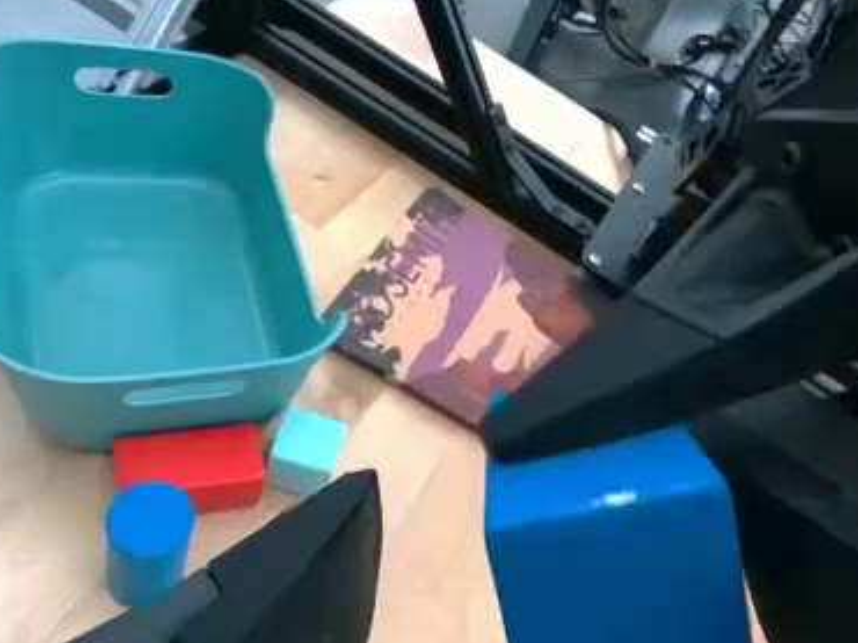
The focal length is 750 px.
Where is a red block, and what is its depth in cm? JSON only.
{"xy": [188, 460], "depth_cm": 32.3}
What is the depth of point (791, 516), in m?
0.089
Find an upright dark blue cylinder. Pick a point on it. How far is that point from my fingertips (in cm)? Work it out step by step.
Where the fingertips would meet: at (554, 513), depth ≈ 10.9 cm
Upright dark blue cylinder: at (149, 532), depth ≈ 28.2 cm
Ahead = object depth - fingertip depth = 28.2 - 10.9 = 17.3 cm
Right of the fingertips ≈ -13.6 cm
Down from the fingertips ≈ 3.7 cm
Total distance = √(ahead² + right² + down²) = √(17.3² + (-13.6)² + 3.7²) = 22.3 cm
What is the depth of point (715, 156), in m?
0.479
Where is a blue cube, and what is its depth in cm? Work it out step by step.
Location: (622, 565)
Edges: (497, 589), (738, 543)
Size in the image = √((738 - 497)² + (589 - 543)²) = 245 px
Actual size ≈ 3.0 cm
Distance from the camera = focal length × actual size / size in the image = 750 × 3.0 / 245 = 9.2 cm
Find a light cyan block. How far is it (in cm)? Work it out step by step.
Location: (304, 446)
Edges: (271, 444), (336, 461)
Size in the image = √((336 - 271)² + (461 - 444)²) = 67 px
Actual size ≈ 3.0 cm
Distance from the camera = focal length × actual size / size in the image = 750 × 3.0 / 67 = 33.6 cm
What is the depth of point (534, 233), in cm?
52.5
